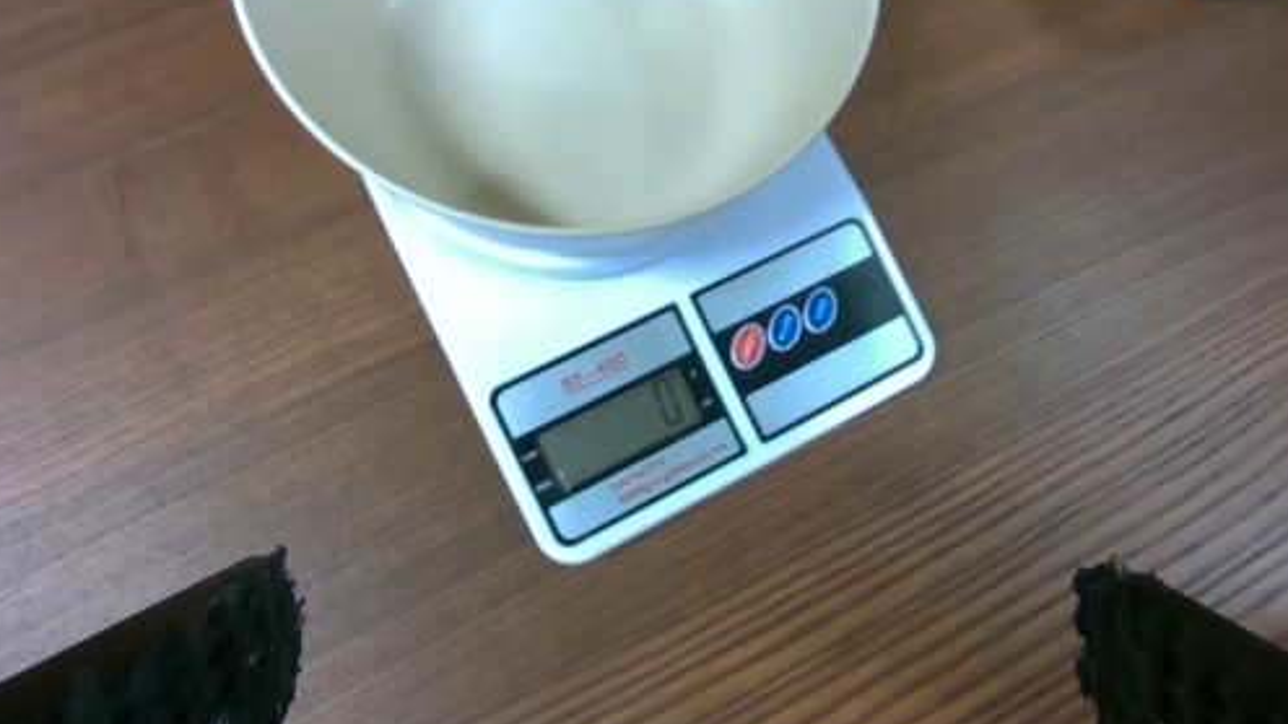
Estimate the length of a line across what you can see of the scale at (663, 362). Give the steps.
Real size ≈ 15.1 cm
Edge pixels: (460, 380), (859, 190)
Apparent size = √((859 − 460)² + (380 − 190)²) = 442 px
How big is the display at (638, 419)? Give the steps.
Real size ≈ 5.2 cm
Edge pixels: (547, 465), (691, 393)
Apparent size = √((691 − 547)² + (465 − 393)²) = 161 px
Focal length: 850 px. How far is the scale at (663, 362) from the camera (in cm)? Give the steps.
Distance from the camera = focal length × real size / apparent size = 850 × 15.1 / 442 = 29.0 cm
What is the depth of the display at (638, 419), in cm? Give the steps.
Distance from the camera = focal length × real size / apparent size = 850 × 5.2 / 161 = 27.5 cm
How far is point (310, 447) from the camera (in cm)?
27.7
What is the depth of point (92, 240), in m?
0.282
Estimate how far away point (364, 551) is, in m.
0.272
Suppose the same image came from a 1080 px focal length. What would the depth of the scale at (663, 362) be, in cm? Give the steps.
Distance from the camera = focal length × real size / apparent size = 1080 × 15.1 / 442 = 36.9 cm
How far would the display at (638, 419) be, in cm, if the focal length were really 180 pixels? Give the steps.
Distance from the camera = focal length × real size / apparent size = 180 × 5.2 / 161 = 5.8 cm
